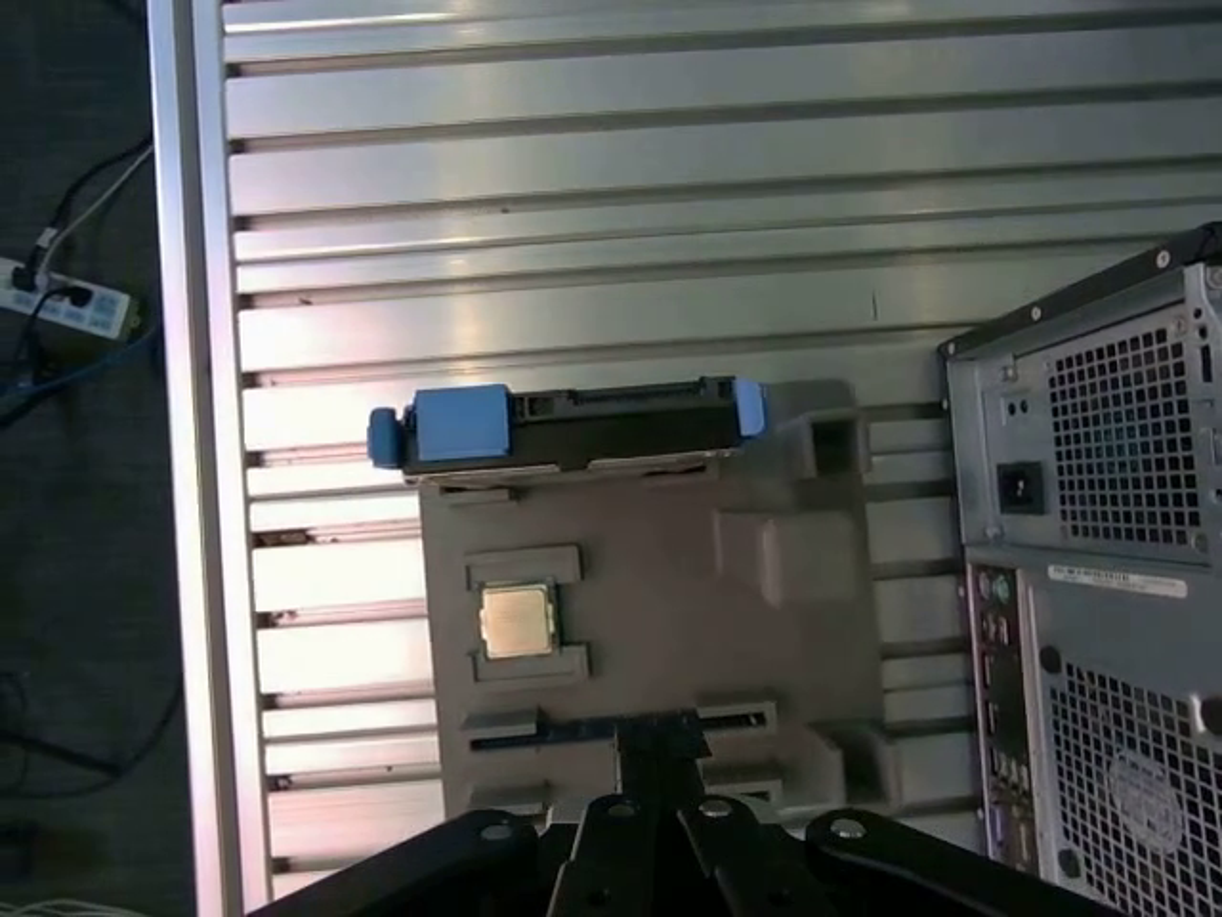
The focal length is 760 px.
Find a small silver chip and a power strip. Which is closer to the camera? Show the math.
Small silver chip: at (516, 612), depth ≈ 35.5 cm
Power strip: at (107, 314), depth ≈ 119.2 cm
Comparison: 35.5 < 119.2
Closer to the camera: small silver chip
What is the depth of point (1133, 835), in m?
0.267
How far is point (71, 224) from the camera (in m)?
1.216
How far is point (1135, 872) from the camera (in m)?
0.268
